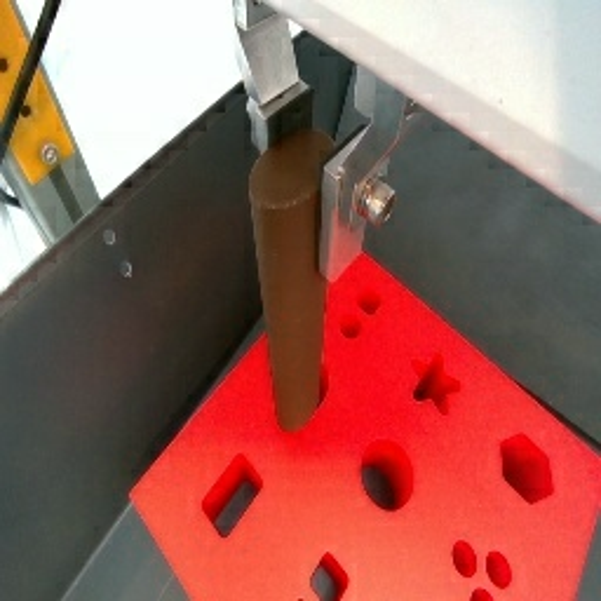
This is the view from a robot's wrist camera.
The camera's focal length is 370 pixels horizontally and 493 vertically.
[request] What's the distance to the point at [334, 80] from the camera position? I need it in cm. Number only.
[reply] 34.4
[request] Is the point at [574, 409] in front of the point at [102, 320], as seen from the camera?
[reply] no
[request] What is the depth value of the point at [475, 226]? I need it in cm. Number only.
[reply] 32.5
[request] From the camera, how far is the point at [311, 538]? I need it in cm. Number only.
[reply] 22.3
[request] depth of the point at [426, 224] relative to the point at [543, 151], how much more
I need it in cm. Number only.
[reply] 27.8
